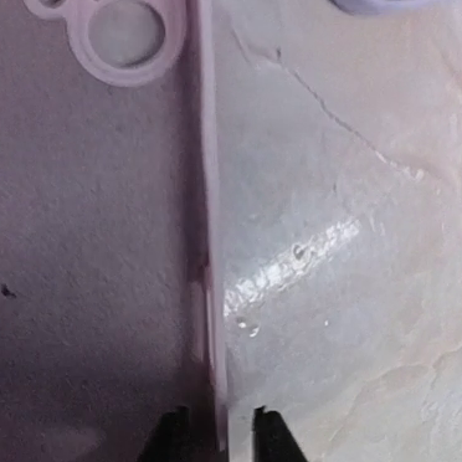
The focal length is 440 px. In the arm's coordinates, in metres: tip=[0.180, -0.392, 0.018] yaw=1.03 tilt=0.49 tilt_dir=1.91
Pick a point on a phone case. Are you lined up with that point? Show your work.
Phone case: at (31, 168)
Going straight down, the gripper lands at: (220, 427)
Error right in the picture ≈ -0.037 m
Error up in the picture ≈ 0.062 m
Picture right, in the arm's axes = (cos(yaw), sin(yaw)) = (cos(1.03), sin(1.03)) = (0.515, 0.857)
Picture up, in the arm's axes = (-sin(yaw), cos(yaw)) = (-0.857, 0.515)
Move = error right * picture right + error up * picture up = -0.037 * (0.515, 0.857) + 0.062 * (-0.857, 0.515) = (-0.072, 0.000) m
New position = tip + move = (0.180, -0.392) + (-0.072, 0.000) = (0.108, -0.392) m
Distance to move = sqrt((-0.072)^2 + 0.000^2) = 0.072 m
Lined up (within 0.02 m)? 0.072 >= 0.02, so no
